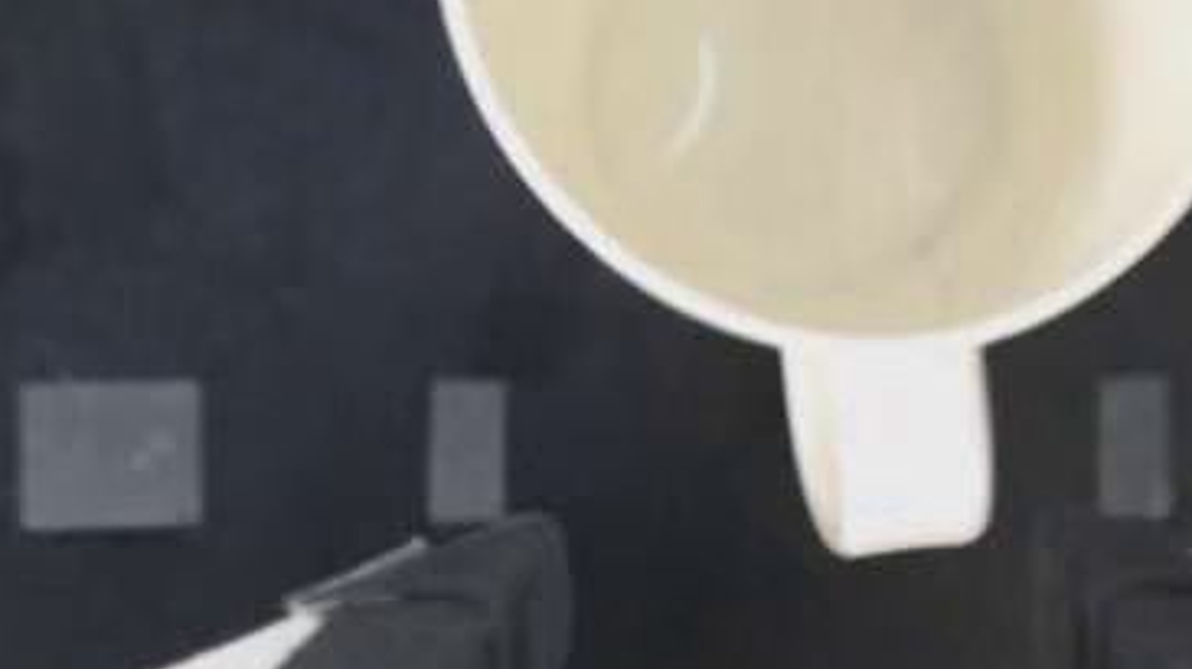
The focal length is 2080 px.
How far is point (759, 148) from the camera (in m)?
0.278
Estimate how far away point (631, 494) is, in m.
0.278
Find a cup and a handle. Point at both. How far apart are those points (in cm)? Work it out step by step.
Cup: pixel (873, 57), depth ≈ 27.9 cm
Handle: pixel (886, 416), depth ≈ 21.3 cm
Gap in the image plane ≈ 5.3 cm
Depth gap = 27.9 - 21.3 = 6.6 cm
Straight-line distance = √(gap in the image plane² + depth gap²) = √(5.3² + 6.6²) = 8.5 cm
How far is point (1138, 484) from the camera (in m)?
0.285
